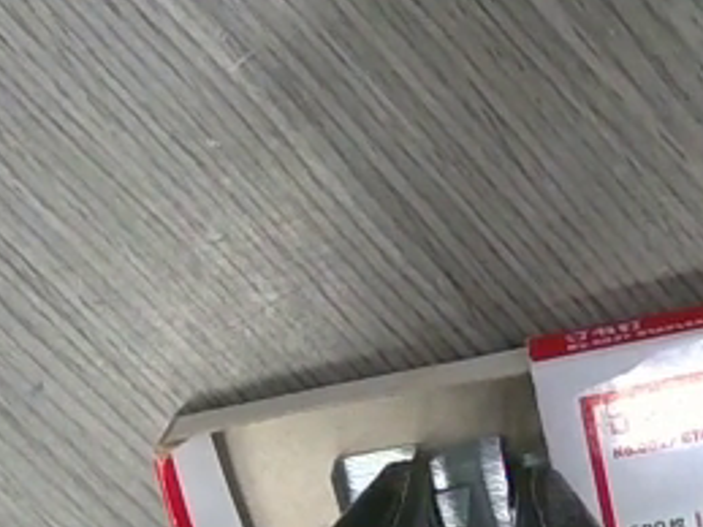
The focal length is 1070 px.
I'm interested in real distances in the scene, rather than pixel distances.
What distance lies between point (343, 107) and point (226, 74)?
0.02 metres

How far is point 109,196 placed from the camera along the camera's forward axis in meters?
0.15

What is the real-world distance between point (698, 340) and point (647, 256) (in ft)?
0.05

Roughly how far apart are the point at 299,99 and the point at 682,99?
0.05m

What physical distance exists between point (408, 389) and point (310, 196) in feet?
0.10

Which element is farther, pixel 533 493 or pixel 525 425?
pixel 525 425

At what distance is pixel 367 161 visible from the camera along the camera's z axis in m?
0.15

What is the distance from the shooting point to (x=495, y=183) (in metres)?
0.15

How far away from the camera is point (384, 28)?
0.14m

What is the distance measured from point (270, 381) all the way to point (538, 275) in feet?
0.14

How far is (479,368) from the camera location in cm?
15.2

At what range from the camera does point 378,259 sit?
0.498 ft

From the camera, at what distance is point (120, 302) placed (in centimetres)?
15.8

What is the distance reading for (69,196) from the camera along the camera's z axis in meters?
0.15

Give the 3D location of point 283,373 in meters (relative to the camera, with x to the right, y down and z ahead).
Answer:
(-0.010, 0.016, 0.158)

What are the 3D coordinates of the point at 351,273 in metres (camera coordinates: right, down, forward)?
(0.000, 0.002, 0.153)

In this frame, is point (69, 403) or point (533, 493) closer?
point (533, 493)

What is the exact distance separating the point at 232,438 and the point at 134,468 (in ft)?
0.06

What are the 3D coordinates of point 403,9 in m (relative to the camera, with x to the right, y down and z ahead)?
(0.007, -0.033, 0.143)

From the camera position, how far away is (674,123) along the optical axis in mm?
142
